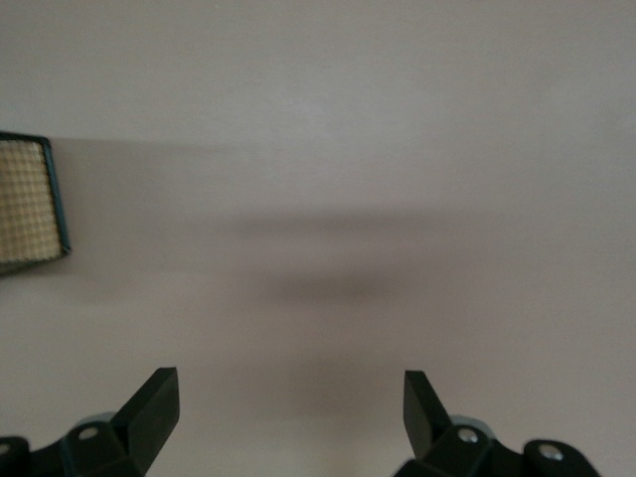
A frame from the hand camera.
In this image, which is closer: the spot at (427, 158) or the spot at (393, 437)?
spot at (427, 158)
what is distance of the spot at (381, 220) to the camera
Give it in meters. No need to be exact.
0.52
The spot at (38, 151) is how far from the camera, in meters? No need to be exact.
0.48
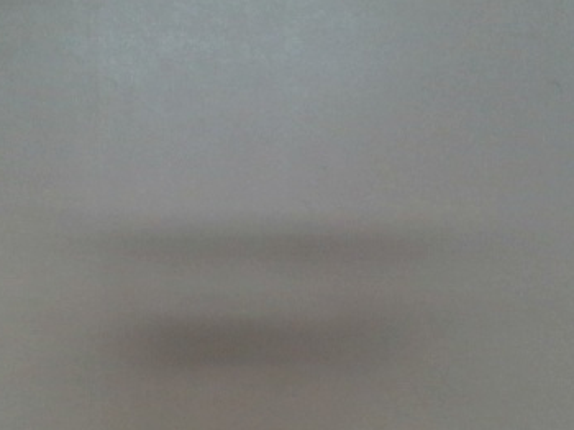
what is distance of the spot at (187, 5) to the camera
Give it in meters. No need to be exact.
0.51
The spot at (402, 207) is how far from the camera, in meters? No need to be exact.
0.55
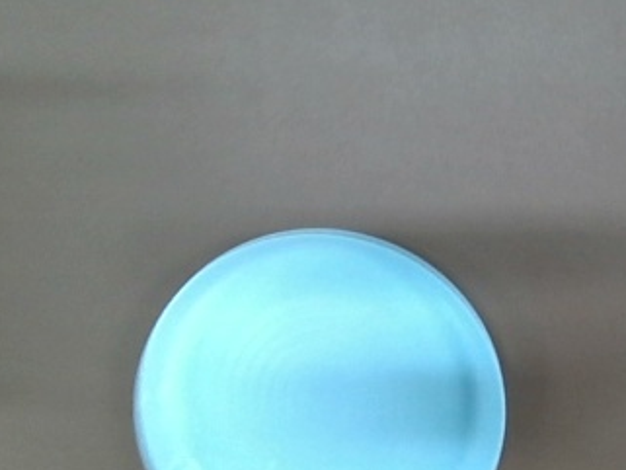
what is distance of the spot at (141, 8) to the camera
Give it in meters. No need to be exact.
0.39
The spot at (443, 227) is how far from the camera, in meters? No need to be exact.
0.37
